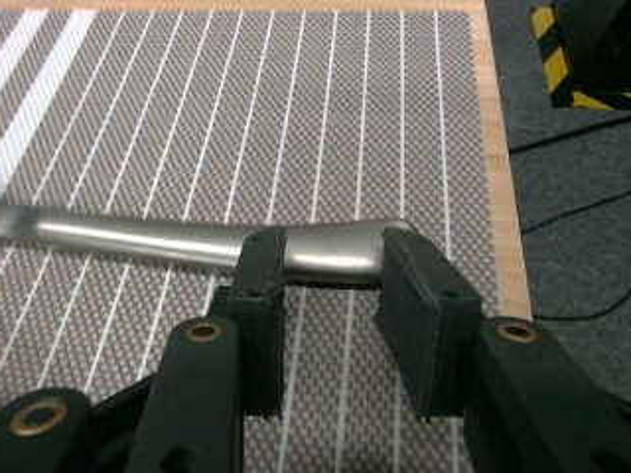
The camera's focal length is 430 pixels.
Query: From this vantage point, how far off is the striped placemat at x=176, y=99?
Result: The depth is 15.0 centimeters.
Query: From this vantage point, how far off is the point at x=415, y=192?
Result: The depth is 12.9 centimeters.
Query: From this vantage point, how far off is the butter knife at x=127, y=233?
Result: The depth is 12.1 centimeters.
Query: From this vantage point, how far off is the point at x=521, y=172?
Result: The depth is 85.0 centimeters.
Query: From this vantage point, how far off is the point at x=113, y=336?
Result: The depth is 11.0 centimeters.
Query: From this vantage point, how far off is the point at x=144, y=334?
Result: The depth is 11.0 centimeters.
